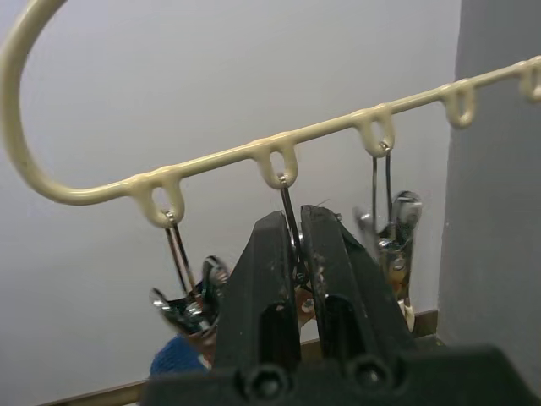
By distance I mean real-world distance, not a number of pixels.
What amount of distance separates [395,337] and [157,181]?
0.223 feet

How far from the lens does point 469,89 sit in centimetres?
11.5

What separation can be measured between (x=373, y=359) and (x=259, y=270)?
0.100 feet

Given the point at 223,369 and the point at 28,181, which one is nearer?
the point at 223,369

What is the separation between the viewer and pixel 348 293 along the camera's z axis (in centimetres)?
6.7

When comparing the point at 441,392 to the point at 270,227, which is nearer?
the point at 441,392

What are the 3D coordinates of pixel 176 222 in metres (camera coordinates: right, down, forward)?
(-0.033, 0.007, 0.112)

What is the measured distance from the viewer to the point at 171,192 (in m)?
0.099

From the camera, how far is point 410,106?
0.376 feet

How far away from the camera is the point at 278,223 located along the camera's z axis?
0.096 meters

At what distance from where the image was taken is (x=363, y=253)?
0.078 m

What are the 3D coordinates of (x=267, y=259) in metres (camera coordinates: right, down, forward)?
(-0.001, 0.013, 0.079)

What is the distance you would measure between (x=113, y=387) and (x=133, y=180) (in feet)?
3.587

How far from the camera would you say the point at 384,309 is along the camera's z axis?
0.217 ft

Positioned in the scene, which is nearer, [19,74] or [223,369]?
[223,369]

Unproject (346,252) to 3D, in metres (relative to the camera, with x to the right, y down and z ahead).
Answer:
(0.016, 0.011, 0.076)

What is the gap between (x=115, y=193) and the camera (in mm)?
101

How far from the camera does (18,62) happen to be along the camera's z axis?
9.1cm

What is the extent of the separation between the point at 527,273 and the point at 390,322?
0.817 meters

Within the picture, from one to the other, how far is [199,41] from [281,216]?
2.322ft
